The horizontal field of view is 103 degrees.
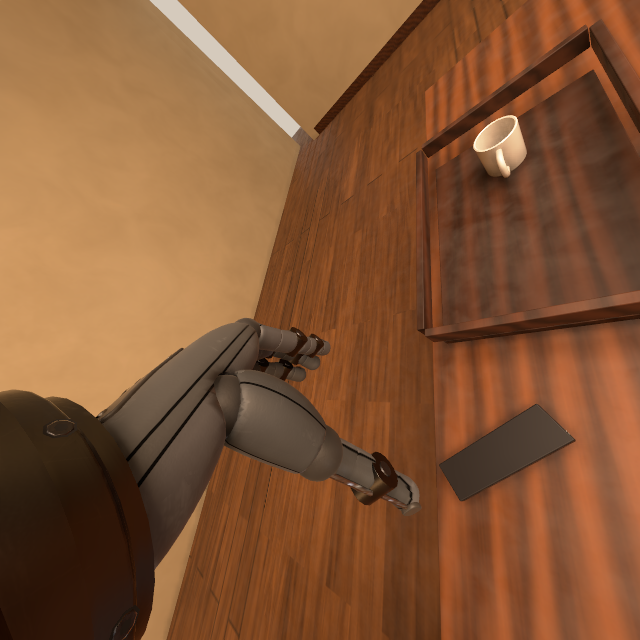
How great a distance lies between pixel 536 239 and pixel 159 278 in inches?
90.42

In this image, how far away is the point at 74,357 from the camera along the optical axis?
5.257 ft

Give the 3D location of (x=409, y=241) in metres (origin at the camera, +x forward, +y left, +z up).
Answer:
(1.308, -0.464, 0.407)

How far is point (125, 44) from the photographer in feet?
7.256

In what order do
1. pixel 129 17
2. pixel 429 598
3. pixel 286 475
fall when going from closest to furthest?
1. pixel 429 598
2. pixel 286 475
3. pixel 129 17

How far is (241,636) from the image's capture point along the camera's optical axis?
118.5 cm

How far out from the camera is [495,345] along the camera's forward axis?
0.440 meters

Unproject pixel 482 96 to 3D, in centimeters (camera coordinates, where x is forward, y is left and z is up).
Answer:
(67.9, -43.8, 60.2)

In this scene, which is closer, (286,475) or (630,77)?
(630,77)

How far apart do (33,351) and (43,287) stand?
0.399 m

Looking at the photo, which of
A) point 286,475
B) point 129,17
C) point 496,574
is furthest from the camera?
point 129,17

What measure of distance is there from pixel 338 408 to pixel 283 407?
4.099ft

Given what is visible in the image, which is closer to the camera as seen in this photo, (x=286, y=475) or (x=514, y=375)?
(x=514, y=375)

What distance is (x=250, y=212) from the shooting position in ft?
8.967

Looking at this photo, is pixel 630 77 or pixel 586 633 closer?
pixel 586 633

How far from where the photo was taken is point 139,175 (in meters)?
2.072

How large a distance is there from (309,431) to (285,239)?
2.735m

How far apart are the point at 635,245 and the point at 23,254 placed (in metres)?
2.567

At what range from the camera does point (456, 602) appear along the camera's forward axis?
0.359 metres

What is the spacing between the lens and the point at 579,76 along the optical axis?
50.3 cm

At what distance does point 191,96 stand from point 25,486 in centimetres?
361.3

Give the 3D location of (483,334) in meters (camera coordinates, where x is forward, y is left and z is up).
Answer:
(0.404, -0.262, -0.023)

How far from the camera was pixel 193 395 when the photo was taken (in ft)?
0.218
